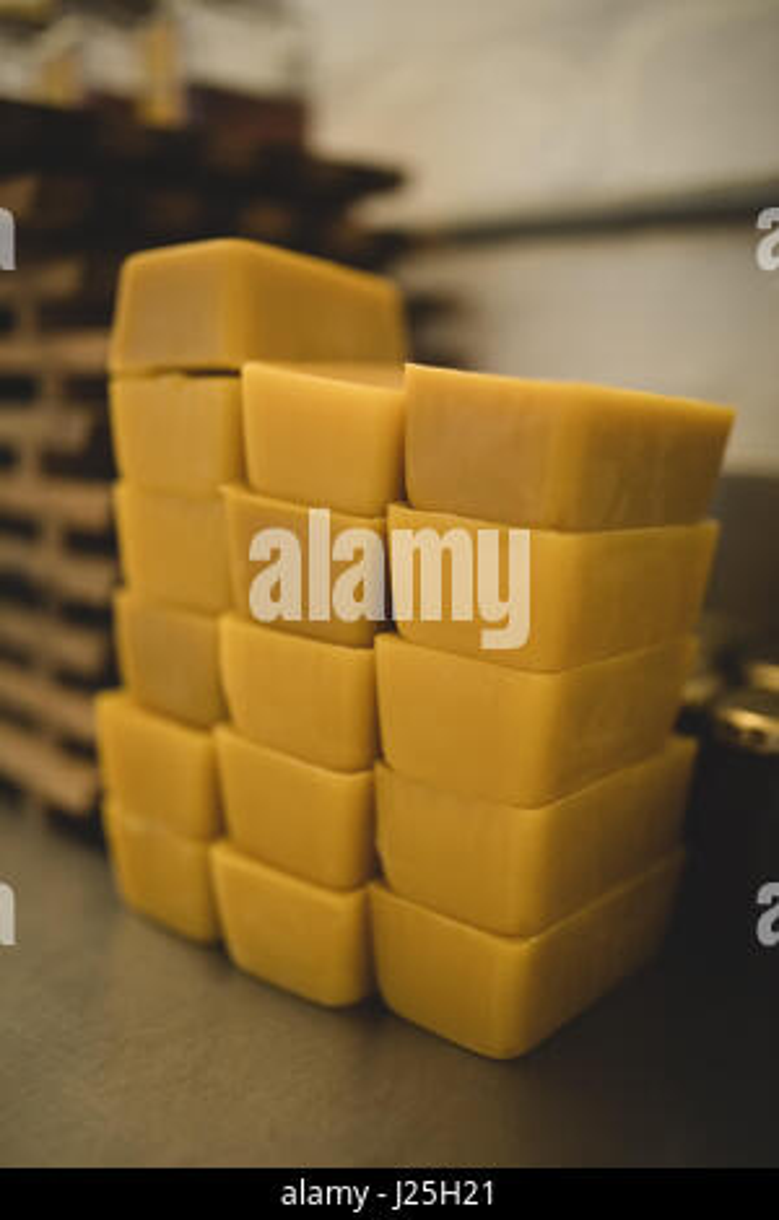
Prompt: From the camera, how far is the stack of wax blocks seen at (188, 533) in cm? A rough figure will do.
Response: The range from the camera to the stack of wax blocks seen at (188, 533) is 95 cm.

Prompt: What is the maximum extent of the stack of wax blocks seen at (188, 533) in cm? A rough figure will do.
Response: The length of the stack of wax blocks seen at (188, 533) is about 45 cm.

Prompt: Find the depth of the yellow wax block seen at (559, 452). [cm] A rough figure will do.
Response: The yellow wax block seen at (559, 452) lies at roughly 76 cm from the camera.

